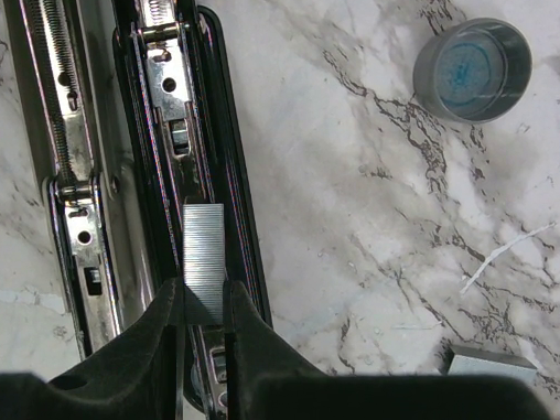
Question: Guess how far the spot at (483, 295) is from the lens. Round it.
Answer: roughly 8 in

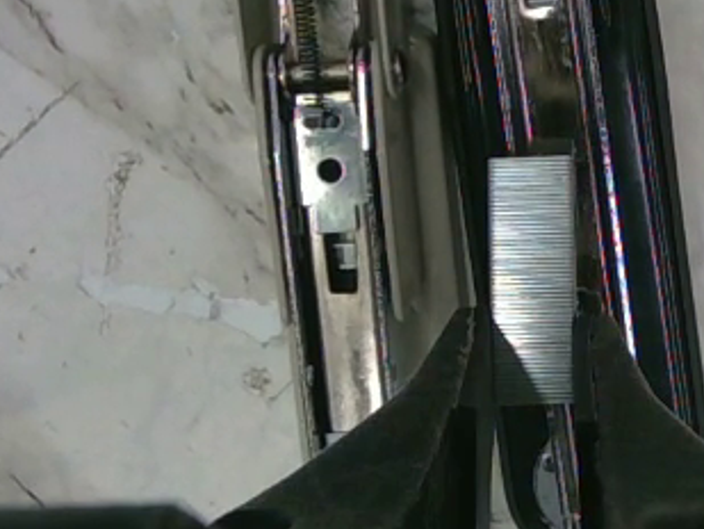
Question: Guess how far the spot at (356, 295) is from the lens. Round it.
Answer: roughly 7 in

